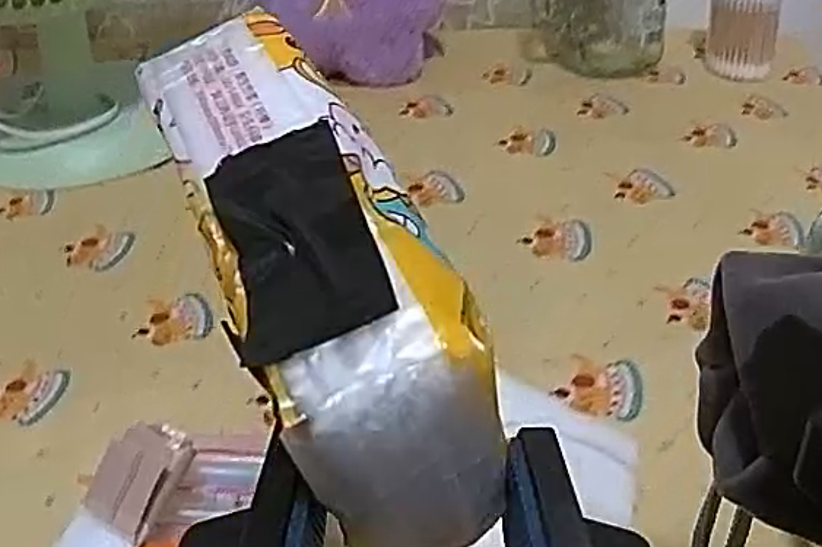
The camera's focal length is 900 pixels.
Query: How wide is the cartoon-printed tissue pack at (316, 247) where the fingers would close on it, in inches? Leave out the unit.
Result: 1.0
